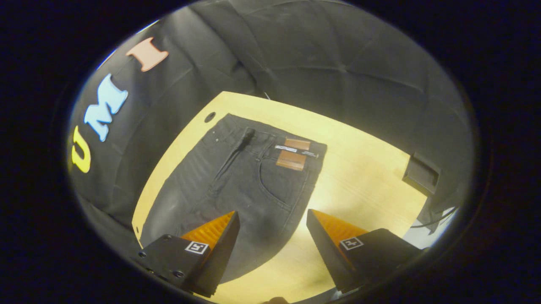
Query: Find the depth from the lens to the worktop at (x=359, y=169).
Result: ~19.4 centimeters
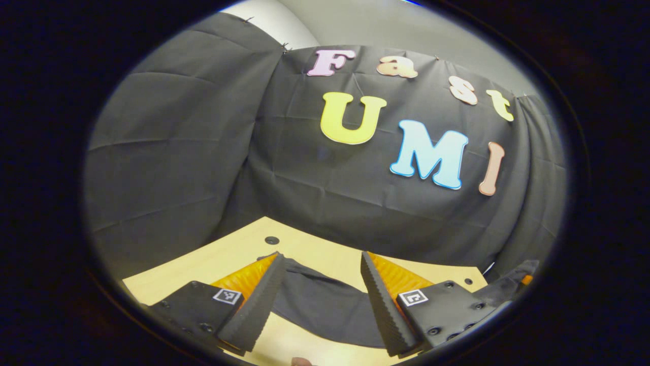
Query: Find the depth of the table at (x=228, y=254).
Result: ~43.3 centimeters
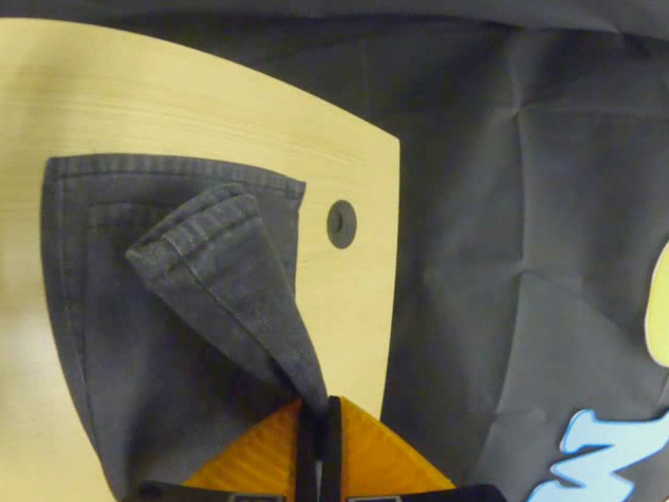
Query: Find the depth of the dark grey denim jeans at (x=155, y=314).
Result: ~20.4 centimeters
